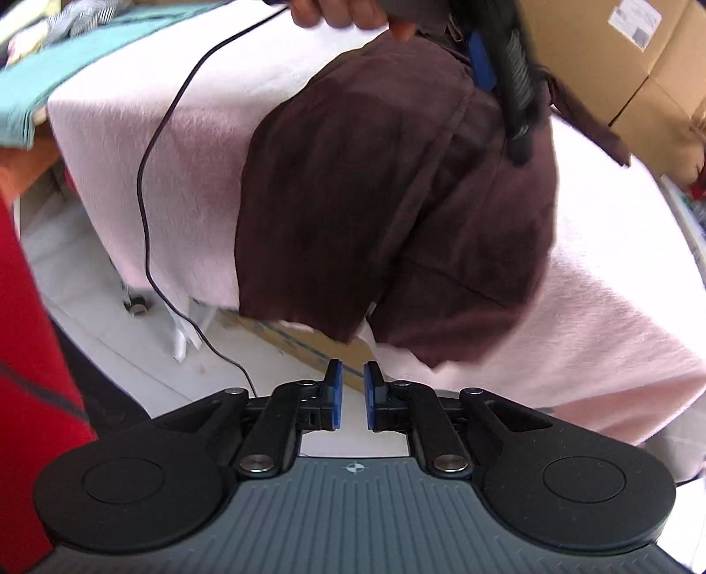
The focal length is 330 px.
Measured from the camera, the surface at (324, 270) is 7.1 in away.
From the look of it, the surface at (602, 347) is 7.5 in from the camera.
The camera's distance to the surface at (381, 276) comes out to 7.0 in.
In this image, the depth of the surface at (563, 311) is roughly 7.2 in.
The straight-line distance between the surface at (602, 347) and the surface at (381, 276) is 6.9 in.
From the lens, the surface at (317, 565) is about 1.4 in away.
From where the picture was taken, the surface at (591, 148) is about 12.3 in away.
